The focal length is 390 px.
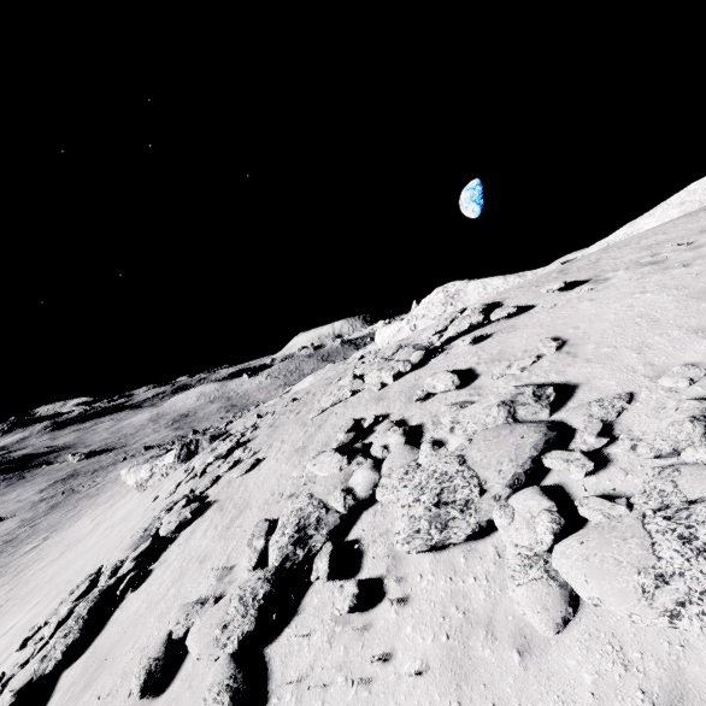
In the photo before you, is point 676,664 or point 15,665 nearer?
point 676,664

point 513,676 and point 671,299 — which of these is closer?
point 513,676

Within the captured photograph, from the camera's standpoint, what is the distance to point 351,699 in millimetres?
4646

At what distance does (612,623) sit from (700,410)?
280 cm

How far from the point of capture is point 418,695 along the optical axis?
13.9 ft

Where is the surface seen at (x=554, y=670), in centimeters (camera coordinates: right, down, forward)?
(201, 318, 377)

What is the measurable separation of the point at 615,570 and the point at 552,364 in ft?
15.5

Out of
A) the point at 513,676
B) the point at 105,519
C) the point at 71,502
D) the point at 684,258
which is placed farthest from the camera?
the point at 71,502

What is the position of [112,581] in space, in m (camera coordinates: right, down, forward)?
(-7.47, 7.12, 11.58)

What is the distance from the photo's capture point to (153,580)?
33.9 feet

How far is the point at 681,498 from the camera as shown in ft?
14.0

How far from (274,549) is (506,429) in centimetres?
495

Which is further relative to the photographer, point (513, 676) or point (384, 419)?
point (384, 419)

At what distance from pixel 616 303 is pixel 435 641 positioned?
7756 mm

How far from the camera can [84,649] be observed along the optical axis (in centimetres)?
914

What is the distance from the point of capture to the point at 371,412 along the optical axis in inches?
463

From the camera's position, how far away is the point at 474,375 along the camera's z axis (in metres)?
9.72

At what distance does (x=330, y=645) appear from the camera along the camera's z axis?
5.48m

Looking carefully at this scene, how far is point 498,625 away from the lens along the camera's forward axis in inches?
173

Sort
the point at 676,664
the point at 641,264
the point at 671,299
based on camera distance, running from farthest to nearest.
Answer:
the point at 641,264 > the point at 671,299 > the point at 676,664

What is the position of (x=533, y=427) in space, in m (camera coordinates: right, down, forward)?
(2.91, 1.22, 6.27)

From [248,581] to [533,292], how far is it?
1250 cm

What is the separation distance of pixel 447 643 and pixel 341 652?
1660mm
